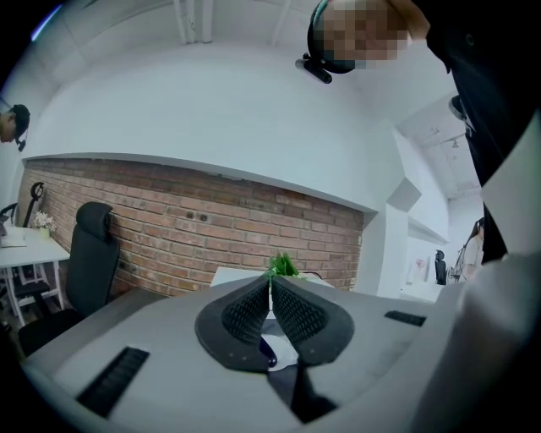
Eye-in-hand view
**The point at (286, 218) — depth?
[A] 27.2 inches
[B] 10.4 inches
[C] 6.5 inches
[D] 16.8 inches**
A

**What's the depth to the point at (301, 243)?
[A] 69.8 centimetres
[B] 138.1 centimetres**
A

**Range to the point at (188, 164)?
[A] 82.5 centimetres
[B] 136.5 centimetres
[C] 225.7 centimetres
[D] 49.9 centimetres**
D

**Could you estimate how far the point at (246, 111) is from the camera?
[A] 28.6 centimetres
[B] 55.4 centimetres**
B

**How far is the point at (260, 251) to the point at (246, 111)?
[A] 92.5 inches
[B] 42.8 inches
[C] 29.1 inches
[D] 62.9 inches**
C

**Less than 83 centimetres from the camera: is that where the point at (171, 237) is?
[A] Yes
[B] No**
A

